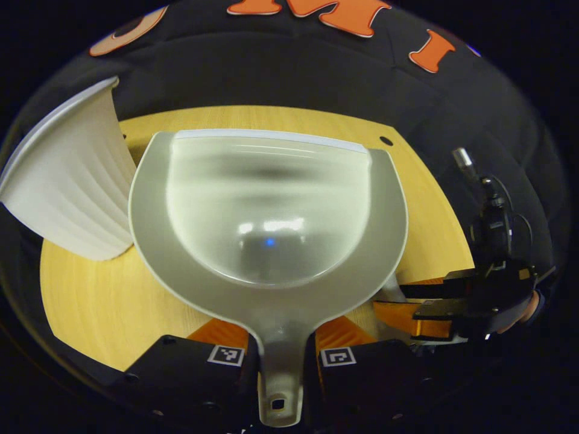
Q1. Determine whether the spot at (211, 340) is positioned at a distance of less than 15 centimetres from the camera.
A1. Yes.

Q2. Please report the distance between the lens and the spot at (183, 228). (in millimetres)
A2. Roughly 140 millimetres.

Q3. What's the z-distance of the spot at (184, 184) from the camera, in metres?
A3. Roughly 0.146 metres.

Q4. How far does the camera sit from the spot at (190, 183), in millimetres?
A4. Roughly 147 millimetres.

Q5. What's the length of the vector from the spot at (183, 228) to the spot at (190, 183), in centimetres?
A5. Roughly 4.4 centimetres.

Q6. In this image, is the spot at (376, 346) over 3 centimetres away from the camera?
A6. Yes.

